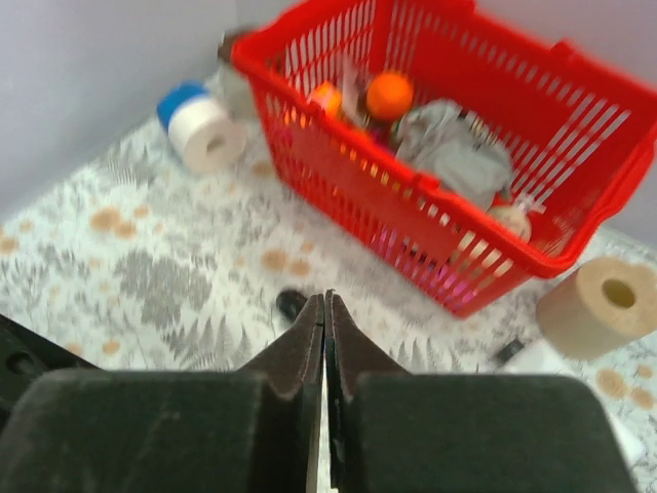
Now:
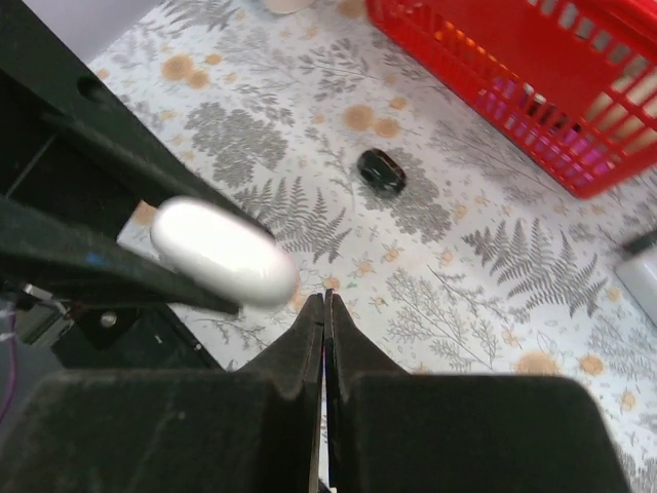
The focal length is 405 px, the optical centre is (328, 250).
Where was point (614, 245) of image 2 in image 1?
[489, 355]
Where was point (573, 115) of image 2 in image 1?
[440, 260]
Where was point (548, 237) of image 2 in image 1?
[439, 354]
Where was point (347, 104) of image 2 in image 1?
[264, 249]
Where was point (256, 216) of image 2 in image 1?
[183, 356]
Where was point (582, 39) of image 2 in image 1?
[432, 215]
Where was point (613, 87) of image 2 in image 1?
[460, 247]
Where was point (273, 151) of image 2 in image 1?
[199, 294]
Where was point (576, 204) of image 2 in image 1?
[456, 324]
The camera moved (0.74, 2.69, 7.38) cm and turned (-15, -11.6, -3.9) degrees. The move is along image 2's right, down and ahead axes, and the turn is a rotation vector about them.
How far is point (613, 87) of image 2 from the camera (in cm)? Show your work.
Same point in image 1: (460, 247)
Lens distortion: small
Corrected for the turn = (460, 247) rotated by (15, 11.6, 3.9) degrees = (570, 146)
Shift in y = 146 − 87 = 59 px
Pixels from centre = 146 − 250 = -104 px
Depth = (focal length × move down − pixels from centre × move ahead) / shift = (405 × 2.69 − (-104) × 7.38) / 59 = (1089.45 − (-767.52)) / 59 = 1856.97 / 59 = 31.5 cm
